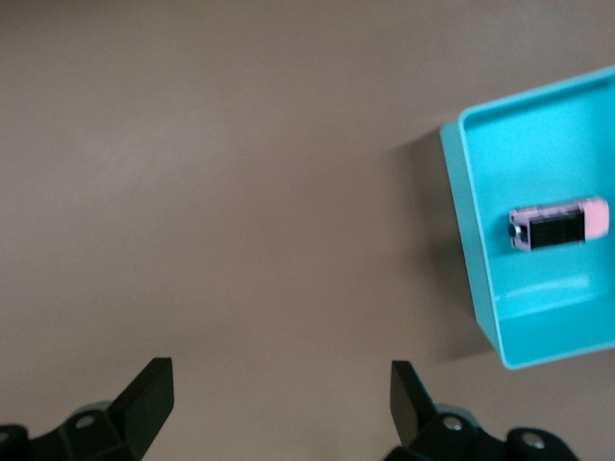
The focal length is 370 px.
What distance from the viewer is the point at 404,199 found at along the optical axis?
518mm

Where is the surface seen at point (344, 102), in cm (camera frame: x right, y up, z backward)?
(4.6, 17.2, -49.2)

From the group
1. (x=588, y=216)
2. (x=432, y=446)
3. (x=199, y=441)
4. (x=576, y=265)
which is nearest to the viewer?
(x=432, y=446)

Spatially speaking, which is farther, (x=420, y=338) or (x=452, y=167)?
(x=420, y=338)

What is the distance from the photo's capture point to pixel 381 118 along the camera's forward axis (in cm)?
49.5

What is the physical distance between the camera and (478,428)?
0.103 meters

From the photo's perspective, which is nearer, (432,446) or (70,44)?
(432,446)

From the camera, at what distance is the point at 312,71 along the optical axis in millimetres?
484

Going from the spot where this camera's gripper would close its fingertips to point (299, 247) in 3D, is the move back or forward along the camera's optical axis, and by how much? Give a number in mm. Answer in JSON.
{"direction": "forward", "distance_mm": 372}

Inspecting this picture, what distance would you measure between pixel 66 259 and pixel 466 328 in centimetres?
60.7

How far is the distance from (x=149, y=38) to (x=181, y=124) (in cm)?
11.3

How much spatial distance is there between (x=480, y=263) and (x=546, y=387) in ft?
0.933

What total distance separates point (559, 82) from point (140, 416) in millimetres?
583

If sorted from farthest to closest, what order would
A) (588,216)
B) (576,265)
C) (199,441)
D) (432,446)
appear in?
(199,441), (576,265), (588,216), (432,446)

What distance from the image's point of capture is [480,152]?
0.503m

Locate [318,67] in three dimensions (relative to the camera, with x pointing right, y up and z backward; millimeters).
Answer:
(11, 214, -483)

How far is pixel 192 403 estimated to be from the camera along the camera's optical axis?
59.7 centimetres

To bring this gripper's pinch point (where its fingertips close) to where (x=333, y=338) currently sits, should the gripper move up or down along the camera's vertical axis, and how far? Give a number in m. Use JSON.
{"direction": "down", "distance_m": 0.103}

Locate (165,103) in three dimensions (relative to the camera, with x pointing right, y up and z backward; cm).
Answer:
(-19.3, 17.3, -49.6)

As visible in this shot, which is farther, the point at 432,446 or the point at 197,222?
the point at 197,222

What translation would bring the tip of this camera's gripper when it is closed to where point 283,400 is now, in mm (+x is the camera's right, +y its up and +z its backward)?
(-31, -211, -428)

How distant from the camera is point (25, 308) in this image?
1.861 ft

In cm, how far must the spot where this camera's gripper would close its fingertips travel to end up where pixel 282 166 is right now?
38.0

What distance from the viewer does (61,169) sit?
1.703 feet

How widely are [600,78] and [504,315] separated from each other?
0.335 meters

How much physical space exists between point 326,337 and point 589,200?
41.3cm

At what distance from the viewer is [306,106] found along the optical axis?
494mm
